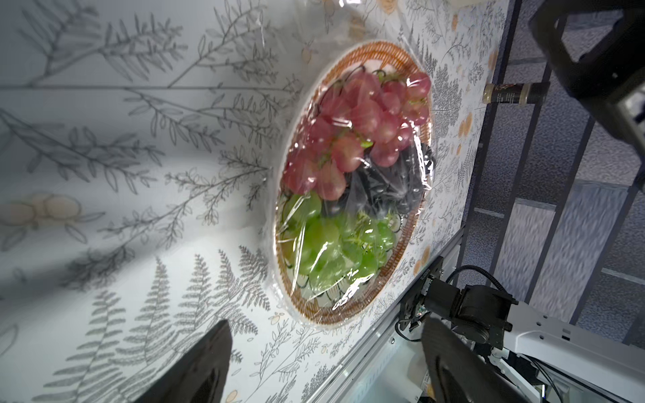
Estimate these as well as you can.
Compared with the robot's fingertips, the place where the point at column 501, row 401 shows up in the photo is lower.
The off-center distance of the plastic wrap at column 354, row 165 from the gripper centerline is 0.017 metres to the right.
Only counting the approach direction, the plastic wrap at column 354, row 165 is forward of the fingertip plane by 0.065 metres.
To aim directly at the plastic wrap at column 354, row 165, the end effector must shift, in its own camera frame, up.
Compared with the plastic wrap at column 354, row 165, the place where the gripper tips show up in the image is lower.
